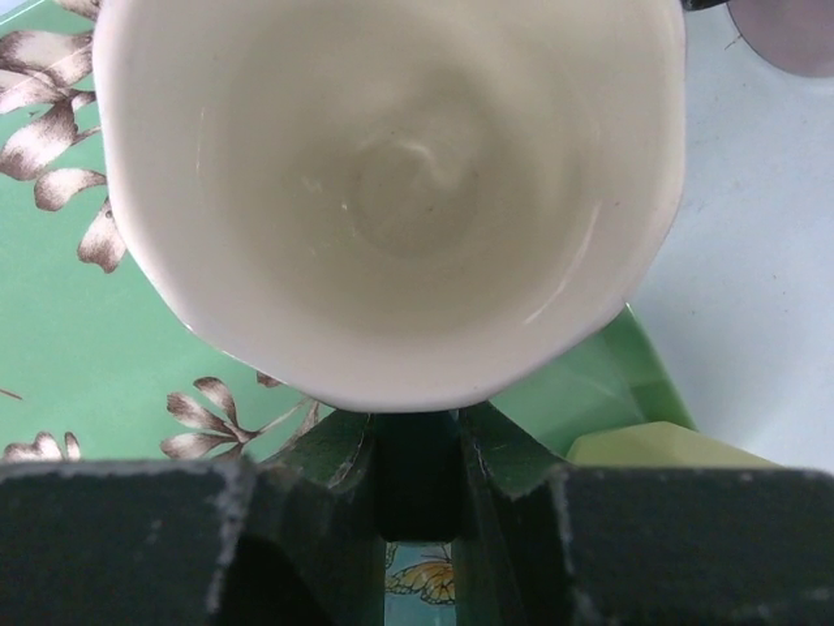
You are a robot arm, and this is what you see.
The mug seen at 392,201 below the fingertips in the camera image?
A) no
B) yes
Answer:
A
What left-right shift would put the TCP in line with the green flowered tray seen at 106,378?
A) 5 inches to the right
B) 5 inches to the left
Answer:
B
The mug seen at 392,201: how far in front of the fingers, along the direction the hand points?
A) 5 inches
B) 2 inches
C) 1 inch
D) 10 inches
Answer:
C
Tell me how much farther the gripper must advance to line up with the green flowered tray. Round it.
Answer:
1 inch
